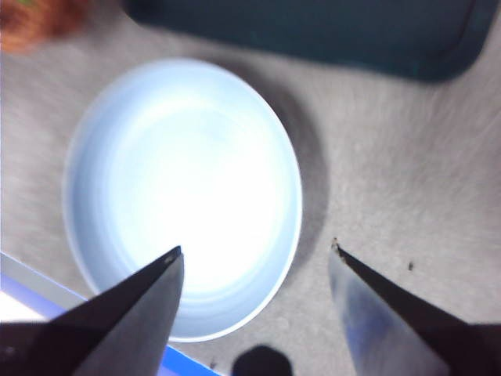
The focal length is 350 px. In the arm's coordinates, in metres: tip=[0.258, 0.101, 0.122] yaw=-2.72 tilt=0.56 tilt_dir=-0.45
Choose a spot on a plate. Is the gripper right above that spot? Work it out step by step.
Plate: at (183, 160)
Going straight down, the gripper lands at: (318, 234)
Error right in the image ≈ -0.107 m
Error up in the image ≈ 0.053 m
Image right, in the arm's axes = (cos(yaw), sin(yaw)) = (cos(-2.72), sin(-2.72)) = (-0.912, -0.409)
Image up, in the arm's axes = (-sin(yaw), cos(yaw)) = (0.409, -0.912)
Move = error right * image right + error up * image up = -0.107 * (-0.912, -0.409) + 0.053 * (0.409, -0.912) = (0.119, -0.005) m
Goal = tip + move = (0.258, 0.101) + (0.119, -0.005) = (0.377, 0.096) m
Length of the move = sqrt(0.119^2 + (-0.005)^2) = 0.119 m
Lined up (within 0.02 m)? 0.119 >= 0.02, so no
